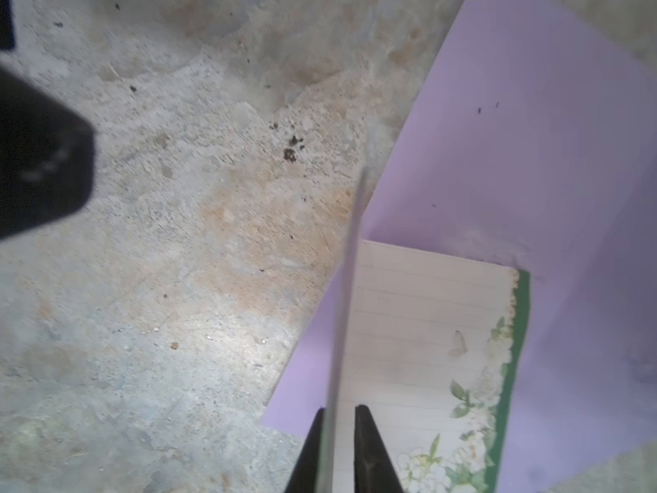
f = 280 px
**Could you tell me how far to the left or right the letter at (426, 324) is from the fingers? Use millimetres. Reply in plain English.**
My estimate is 45 mm right.

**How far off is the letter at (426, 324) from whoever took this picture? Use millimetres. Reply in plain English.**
Approximately 135 mm.

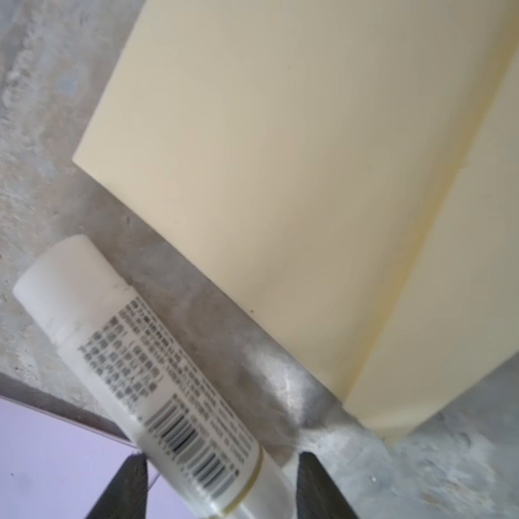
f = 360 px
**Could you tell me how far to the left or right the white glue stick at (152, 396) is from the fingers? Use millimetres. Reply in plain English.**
My estimate is 14 mm left.

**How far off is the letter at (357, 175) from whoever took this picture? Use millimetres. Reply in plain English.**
Approximately 79 mm.

